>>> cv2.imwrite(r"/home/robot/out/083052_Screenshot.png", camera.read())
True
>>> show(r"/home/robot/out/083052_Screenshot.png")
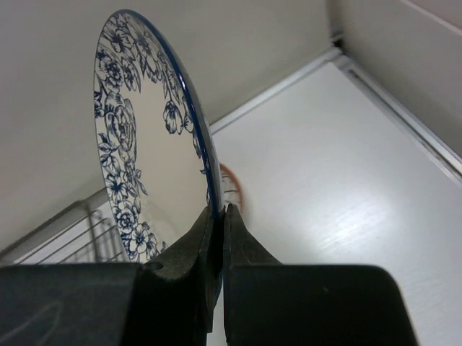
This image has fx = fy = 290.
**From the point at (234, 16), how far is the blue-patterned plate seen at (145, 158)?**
Around 35.4 centimeters, point to point.

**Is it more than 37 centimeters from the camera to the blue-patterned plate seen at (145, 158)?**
no

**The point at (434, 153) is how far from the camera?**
It's about 41.1 centimeters away.

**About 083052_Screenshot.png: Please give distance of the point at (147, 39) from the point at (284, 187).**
Around 35.9 centimeters.

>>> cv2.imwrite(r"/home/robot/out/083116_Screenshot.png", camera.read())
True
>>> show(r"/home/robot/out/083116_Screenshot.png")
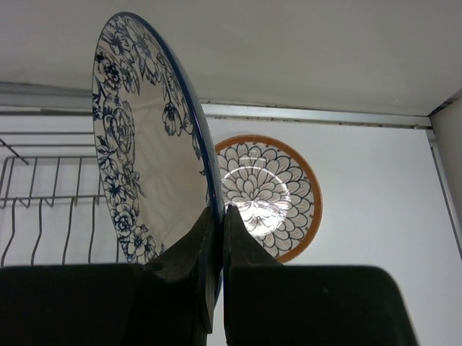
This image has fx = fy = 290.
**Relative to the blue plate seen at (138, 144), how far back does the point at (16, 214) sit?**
17.4 centimeters.

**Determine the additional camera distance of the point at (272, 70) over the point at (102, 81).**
The point at (272, 70) is 23.0 centimeters farther back.

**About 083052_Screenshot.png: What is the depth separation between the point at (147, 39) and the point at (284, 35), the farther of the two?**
I'd say 36.5 centimeters.

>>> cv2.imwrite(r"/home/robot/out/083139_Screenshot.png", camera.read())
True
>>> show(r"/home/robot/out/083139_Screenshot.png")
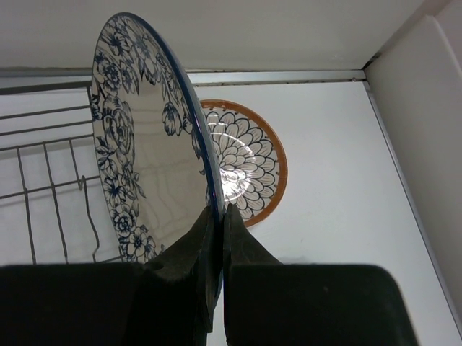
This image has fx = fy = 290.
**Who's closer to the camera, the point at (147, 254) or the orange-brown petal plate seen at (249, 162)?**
The nearer one is the point at (147, 254).

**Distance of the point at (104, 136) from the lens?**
Its depth is about 25.8 centimeters.

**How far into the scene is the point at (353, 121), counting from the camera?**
Maybe 56.6 centimeters.

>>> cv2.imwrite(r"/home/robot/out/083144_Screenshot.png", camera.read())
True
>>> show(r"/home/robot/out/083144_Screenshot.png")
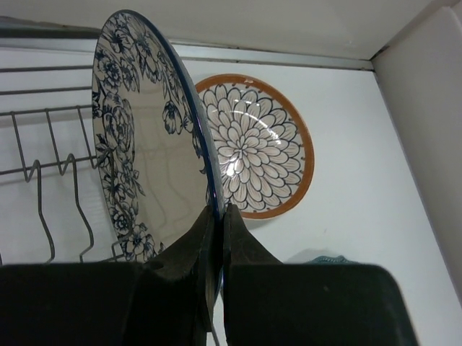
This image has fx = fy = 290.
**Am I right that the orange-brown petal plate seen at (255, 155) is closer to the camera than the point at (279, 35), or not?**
yes

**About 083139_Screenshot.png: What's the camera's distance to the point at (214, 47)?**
It's 47.0 centimeters away.

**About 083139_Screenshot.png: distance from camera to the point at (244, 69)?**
About 53.9 centimeters.

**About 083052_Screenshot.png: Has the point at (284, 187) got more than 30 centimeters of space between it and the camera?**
yes

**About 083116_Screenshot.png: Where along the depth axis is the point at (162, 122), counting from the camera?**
Close to 18.1 centimeters.

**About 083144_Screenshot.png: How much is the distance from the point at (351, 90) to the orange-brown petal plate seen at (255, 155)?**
The distance is about 27.7 centimeters.

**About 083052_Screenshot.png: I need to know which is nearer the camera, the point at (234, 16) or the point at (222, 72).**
I'd say the point at (234, 16).

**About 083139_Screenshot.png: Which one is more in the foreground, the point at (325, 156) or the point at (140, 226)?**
The point at (140, 226) is nearer.

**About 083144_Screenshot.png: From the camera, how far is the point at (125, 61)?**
About 19.4 centimeters.

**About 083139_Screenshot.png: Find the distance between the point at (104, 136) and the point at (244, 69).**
roughly 35.6 centimeters

